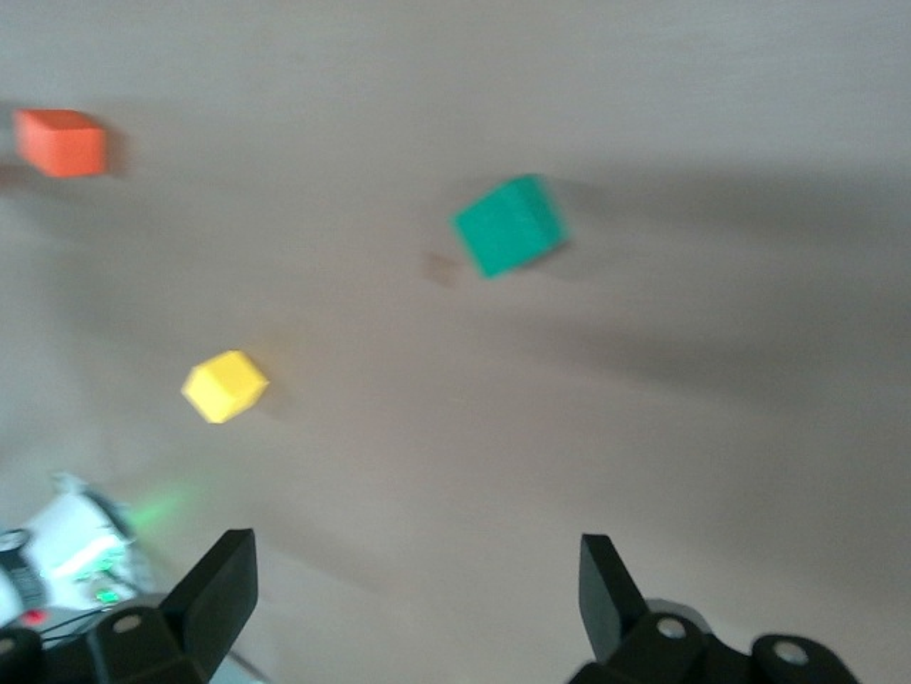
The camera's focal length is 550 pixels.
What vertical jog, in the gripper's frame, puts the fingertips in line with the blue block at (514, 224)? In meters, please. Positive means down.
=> -0.112
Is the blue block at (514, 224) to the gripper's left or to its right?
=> right
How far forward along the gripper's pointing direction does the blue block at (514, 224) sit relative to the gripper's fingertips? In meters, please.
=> 0.191
